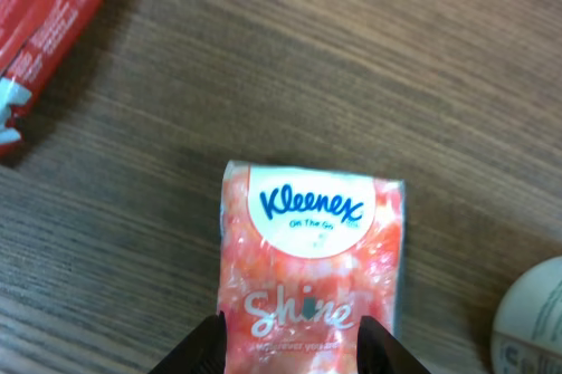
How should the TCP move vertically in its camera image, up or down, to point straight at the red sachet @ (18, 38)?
Up
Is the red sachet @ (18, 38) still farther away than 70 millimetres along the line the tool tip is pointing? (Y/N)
N
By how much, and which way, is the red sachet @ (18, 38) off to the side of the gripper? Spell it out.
Eighty-two millimetres to the left
